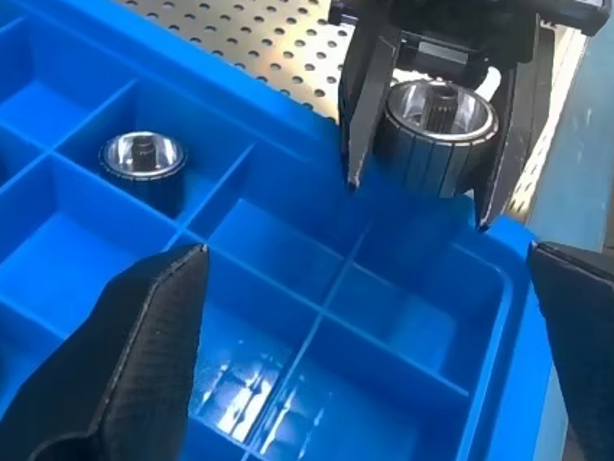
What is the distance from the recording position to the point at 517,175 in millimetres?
175

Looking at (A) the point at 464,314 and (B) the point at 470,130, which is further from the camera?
(A) the point at 464,314

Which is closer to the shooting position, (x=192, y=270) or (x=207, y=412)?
(x=192, y=270)

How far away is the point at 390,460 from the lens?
0.651 ft

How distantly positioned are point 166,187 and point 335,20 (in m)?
0.09

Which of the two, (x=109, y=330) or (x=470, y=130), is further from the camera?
(x=470, y=130)

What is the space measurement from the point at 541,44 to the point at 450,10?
0.111ft

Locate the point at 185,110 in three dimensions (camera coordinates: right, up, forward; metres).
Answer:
(-0.049, 0.049, 0.229)

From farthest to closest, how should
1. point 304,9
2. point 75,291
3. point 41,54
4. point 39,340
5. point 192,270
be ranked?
point 304,9 → point 41,54 → point 75,291 → point 39,340 → point 192,270

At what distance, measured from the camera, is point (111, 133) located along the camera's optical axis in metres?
0.23

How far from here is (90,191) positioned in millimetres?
206

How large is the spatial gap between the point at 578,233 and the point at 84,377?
298 mm

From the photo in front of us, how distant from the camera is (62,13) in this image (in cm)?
22.5

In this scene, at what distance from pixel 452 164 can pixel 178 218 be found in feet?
0.38

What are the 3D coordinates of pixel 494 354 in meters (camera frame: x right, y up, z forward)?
(0.065, -0.043, 0.195)

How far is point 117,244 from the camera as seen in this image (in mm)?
216

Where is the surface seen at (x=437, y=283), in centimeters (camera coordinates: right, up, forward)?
(5.3, -2.2, 23.2)

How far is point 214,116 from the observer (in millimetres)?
225

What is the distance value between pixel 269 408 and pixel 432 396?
0.06 m

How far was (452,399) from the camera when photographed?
191 millimetres

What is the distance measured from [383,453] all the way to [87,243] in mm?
133

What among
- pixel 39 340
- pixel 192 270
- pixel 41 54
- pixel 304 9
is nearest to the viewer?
pixel 192 270

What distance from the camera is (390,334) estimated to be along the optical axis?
0.22 meters
